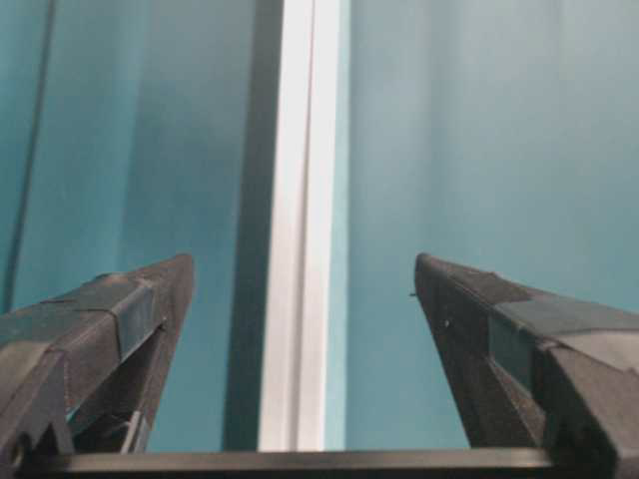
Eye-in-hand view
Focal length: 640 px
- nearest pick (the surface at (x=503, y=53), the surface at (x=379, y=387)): the surface at (x=379, y=387)
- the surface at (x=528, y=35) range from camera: 41.5 centimetres
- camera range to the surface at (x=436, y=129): 39.3 centimetres
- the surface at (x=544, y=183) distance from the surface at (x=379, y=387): 15.8 centimetres
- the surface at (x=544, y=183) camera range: 38.2 centimetres
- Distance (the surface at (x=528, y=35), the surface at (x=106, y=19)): 27.4 centimetres
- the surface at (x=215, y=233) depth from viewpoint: 36.6 centimetres
